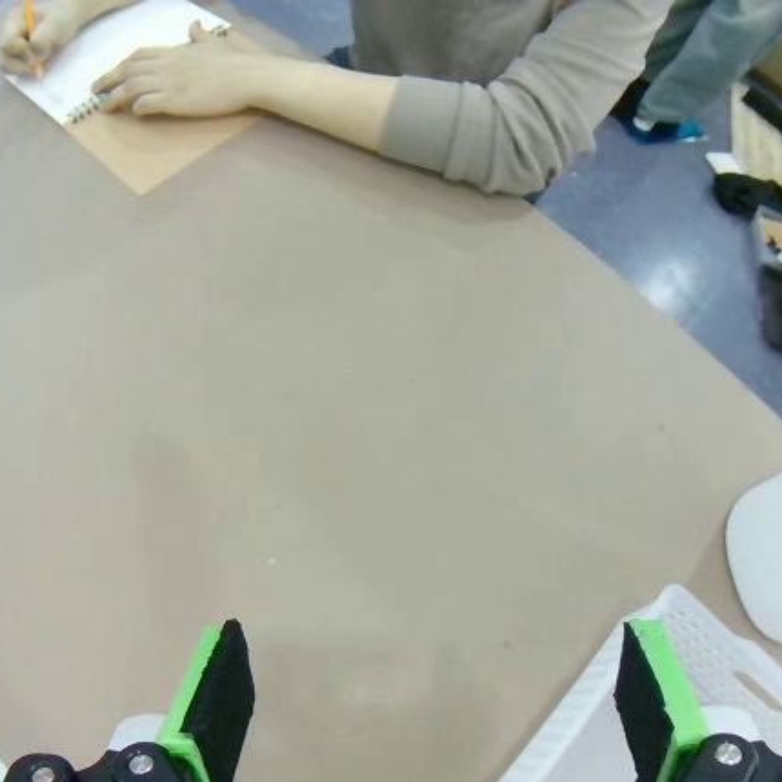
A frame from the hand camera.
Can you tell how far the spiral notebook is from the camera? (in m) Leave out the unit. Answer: 0.492
